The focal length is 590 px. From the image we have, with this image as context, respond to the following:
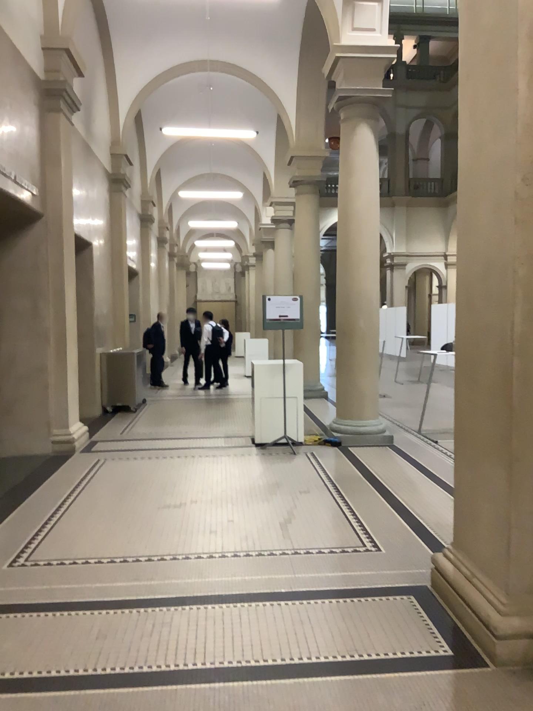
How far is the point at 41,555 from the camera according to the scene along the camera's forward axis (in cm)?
385

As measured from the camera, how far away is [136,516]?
446 cm

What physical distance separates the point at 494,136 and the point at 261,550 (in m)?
2.81

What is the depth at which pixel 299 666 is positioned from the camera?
2623 mm

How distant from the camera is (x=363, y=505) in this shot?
4.64 meters

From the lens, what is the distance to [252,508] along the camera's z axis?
4621 mm

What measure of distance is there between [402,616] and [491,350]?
144cm

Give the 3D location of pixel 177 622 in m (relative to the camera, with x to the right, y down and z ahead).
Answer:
(-0.45, 1.39, 3.01)

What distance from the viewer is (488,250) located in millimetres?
2812

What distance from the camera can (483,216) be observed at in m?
2.81

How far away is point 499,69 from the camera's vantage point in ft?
8.70

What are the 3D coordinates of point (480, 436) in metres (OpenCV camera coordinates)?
(1.04, 0.43, 2.87)

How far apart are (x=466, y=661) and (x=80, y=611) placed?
195cm

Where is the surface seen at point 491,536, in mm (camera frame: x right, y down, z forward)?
(1062, 885, 2785)

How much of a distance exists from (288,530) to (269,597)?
0.95 metres

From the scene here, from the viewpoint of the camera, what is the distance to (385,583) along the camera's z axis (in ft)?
11.3

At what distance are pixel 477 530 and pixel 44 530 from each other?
2960 millimetres

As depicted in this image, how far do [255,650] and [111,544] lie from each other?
5.24 ft
